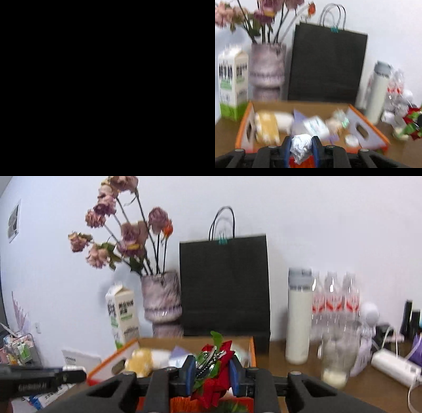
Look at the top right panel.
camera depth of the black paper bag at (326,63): 21.1 inches
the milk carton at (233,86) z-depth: 15.6 inches
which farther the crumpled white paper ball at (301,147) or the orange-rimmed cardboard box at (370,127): the orange-rimmed cardboard box
